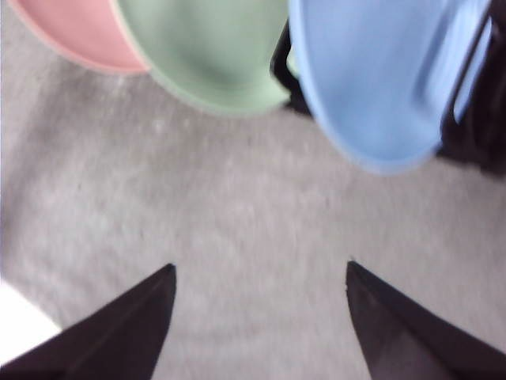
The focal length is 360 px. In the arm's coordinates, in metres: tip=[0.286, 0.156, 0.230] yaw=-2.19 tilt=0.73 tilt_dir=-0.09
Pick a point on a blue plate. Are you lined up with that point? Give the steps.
Blue plate: pixel (375, 79)
Spot straight below the gripper: (356, 276)
Offset right in the image ≈ 0.033 m
Offset up in the image ≈ 0.134 m
Image right, in the arm's axes = (cos(yaw), sin(yaw)) = (cos(-2.19), sin(-2.19)) = (-0.580, -0.814)
Image up, in the arm's axes = (-sin(yaw), cos(yaw)) = (0.814, -0.580)
Move = offset right × image right + offset up × image up = 0.033 × (-0.580, -0.814) + 0.134 × (0.814, -0.580) = (0.090, -0.105) m
New position = tip + move = (0.286, 0.156) + (0.090, -0.105) = (0.376, 0.051) m
Length of the move = √(0.090² + (-0.105)²) = 0.138 m
Lined up (within 0.02 m)? 0.138 ≥ 0.02, so no
